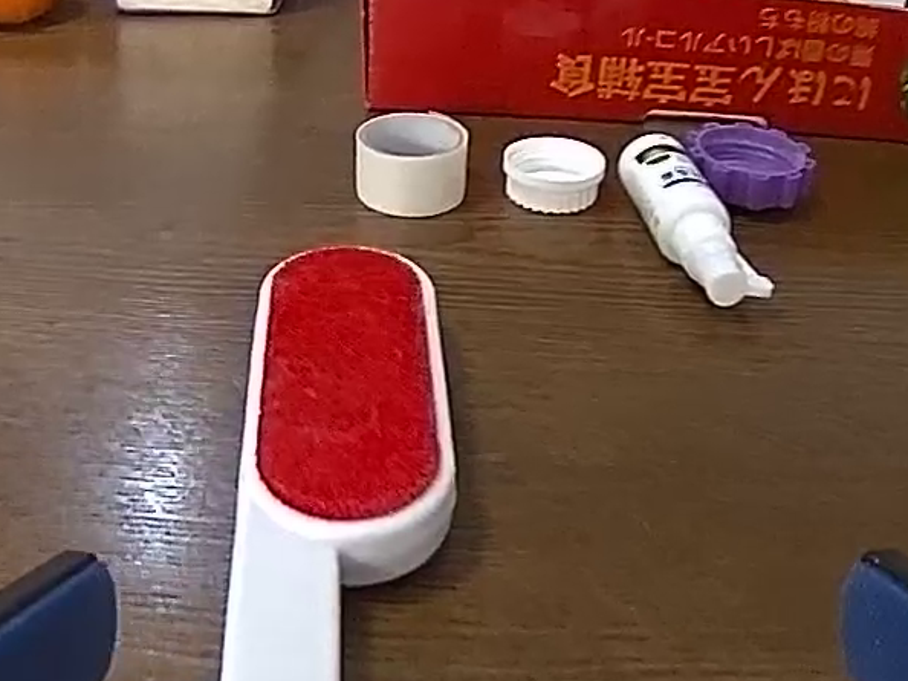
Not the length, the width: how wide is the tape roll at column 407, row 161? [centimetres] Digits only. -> 4.2
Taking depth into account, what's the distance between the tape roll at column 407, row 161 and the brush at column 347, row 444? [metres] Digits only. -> 0.172
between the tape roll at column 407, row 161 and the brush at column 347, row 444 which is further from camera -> tape roll
